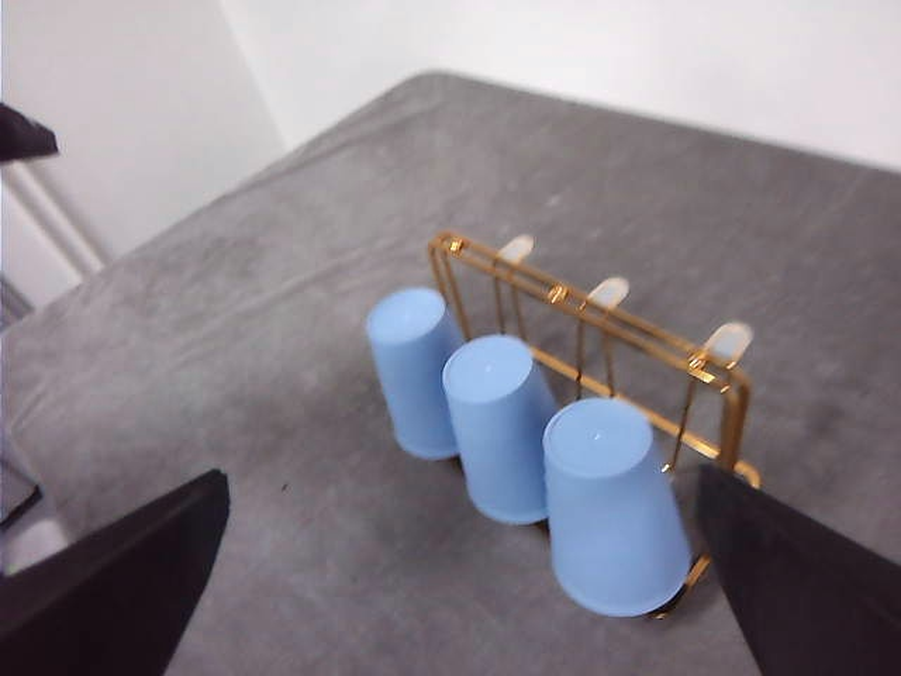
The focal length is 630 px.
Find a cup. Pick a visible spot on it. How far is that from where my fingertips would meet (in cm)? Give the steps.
Where the fingertips would meet: at (466, 488), depth: about 12.3 cm
Cup: at (621, 555), depth: about 33.7 cm
Ahead = object depth - fingertip depth = 33.7 - 12.3 = 21.4 cm
Right of the fingertips: about 8.4 cm
Down from the fingertips: about 8.7 cm
Straight-line distance = sqrt(ahead^2 + right^2 + down^2) = sqrt(21.4^2 + 8.4^2 + 8.7^2) = 24.6 cm
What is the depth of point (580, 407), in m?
0.354
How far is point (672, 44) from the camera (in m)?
0.735
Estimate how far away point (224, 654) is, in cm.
44.8
